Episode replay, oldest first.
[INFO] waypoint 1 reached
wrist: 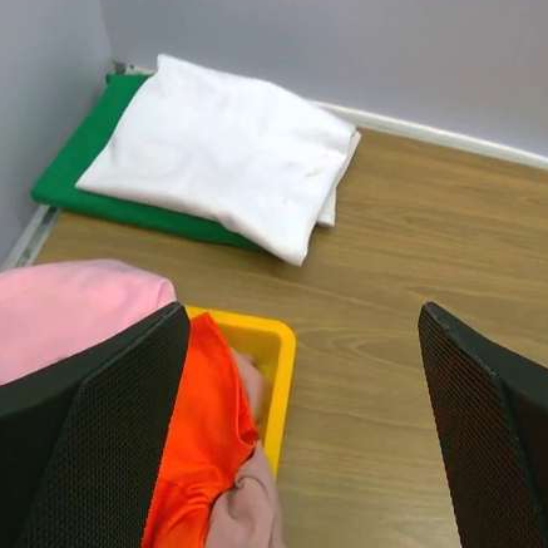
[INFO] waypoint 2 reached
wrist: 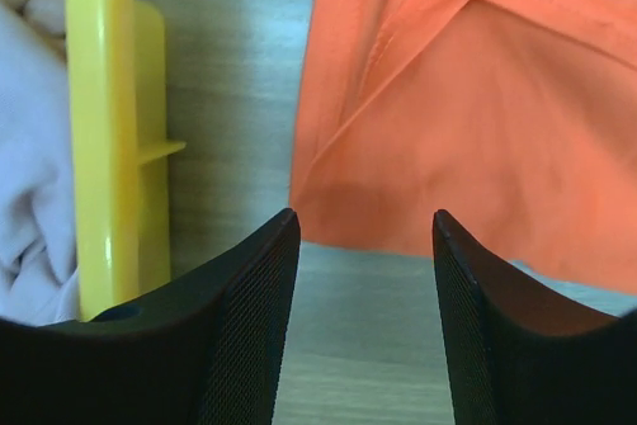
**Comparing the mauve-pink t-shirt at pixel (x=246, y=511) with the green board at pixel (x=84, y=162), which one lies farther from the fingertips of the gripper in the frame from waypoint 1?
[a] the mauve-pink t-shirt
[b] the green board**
[b] the green board

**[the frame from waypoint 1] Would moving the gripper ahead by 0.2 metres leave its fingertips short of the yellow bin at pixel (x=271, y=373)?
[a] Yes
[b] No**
[b] No

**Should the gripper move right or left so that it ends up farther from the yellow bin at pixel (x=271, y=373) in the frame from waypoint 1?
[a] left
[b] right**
[b] right

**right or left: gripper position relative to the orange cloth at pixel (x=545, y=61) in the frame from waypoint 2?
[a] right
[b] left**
[b] left

